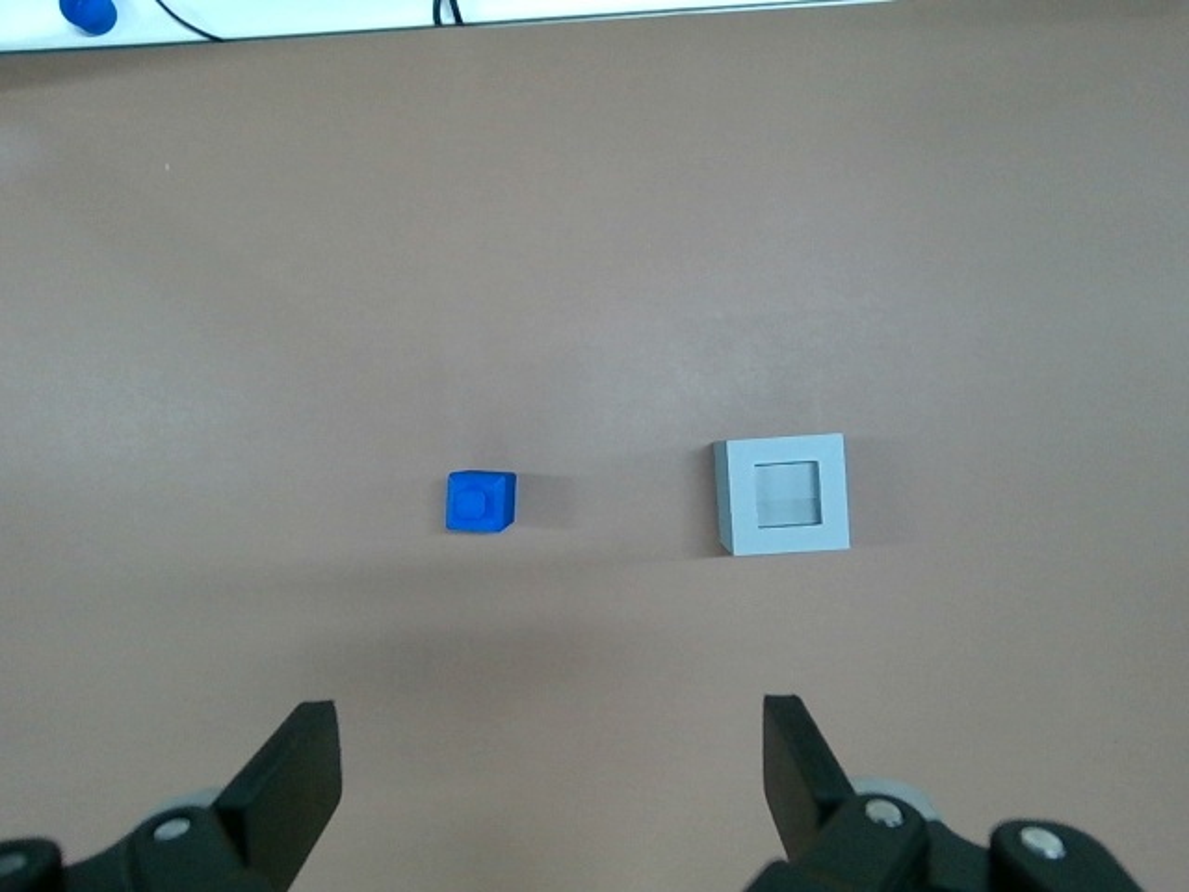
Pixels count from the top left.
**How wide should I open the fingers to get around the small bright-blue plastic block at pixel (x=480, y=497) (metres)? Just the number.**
0.053

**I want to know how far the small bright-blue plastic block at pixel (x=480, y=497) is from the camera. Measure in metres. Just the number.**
0.560

